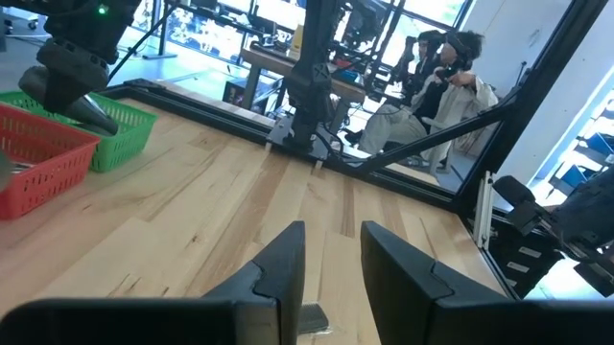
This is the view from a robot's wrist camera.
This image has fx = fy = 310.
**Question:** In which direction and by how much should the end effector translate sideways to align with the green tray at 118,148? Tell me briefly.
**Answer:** Approximately 25.5 centimetres left.

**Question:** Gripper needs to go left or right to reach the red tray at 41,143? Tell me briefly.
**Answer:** Left, judging by the image.

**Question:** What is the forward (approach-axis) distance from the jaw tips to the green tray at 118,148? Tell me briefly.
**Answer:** Still 28.5 centimetres.

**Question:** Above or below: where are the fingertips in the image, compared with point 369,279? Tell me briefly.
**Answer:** In the image, the fingertips are above point 369,279.

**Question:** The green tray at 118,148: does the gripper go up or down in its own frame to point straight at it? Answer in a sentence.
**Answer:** It's down in the gripper's frame.

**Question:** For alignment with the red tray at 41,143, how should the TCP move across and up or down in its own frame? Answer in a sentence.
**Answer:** Shift 32.2 centimetres left and 3.1 centimetres down.

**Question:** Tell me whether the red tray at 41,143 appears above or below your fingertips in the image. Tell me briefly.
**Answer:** The red tray at 41,143 appears above the fingertips in the image.

